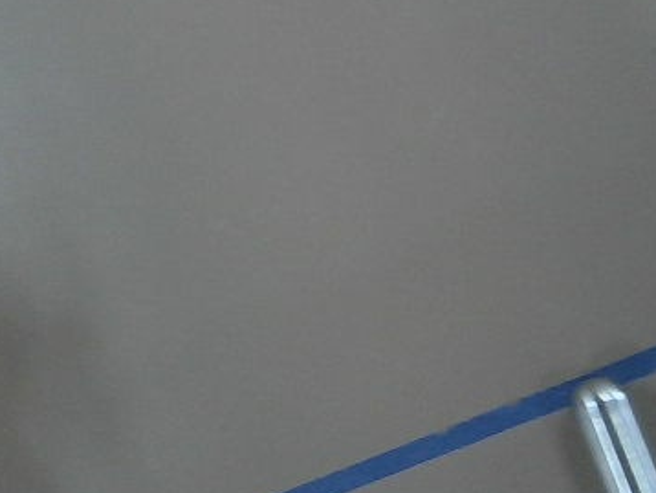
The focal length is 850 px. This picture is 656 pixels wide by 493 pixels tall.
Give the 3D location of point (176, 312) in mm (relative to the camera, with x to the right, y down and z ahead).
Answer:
(-69, 30, 397)

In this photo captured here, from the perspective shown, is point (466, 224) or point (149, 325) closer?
point (466, 224)

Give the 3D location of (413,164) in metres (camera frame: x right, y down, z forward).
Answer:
(0.038, -0.037, 0.377)

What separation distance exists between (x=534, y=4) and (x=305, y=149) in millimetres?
121

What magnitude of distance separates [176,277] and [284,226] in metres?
0.056

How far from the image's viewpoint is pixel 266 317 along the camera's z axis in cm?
38.7

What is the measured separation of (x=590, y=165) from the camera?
360mm

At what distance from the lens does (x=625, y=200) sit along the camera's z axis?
35.7 cm

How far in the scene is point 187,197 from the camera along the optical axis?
39.9 cm

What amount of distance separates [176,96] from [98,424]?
6.18 inches

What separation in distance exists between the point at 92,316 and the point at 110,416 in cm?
4.7

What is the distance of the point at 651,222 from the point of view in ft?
1.161

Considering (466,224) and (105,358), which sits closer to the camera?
(466,224)

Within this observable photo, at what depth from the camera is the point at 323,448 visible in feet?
1.242

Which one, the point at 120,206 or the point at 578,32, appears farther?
the point at 120,206

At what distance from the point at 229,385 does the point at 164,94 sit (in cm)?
14.0

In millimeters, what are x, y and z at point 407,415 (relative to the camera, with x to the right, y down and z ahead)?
(34, 72, 372)

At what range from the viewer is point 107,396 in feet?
1.318

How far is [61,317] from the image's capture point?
0.409 meters

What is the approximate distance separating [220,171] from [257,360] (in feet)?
0.289

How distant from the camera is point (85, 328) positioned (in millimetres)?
406
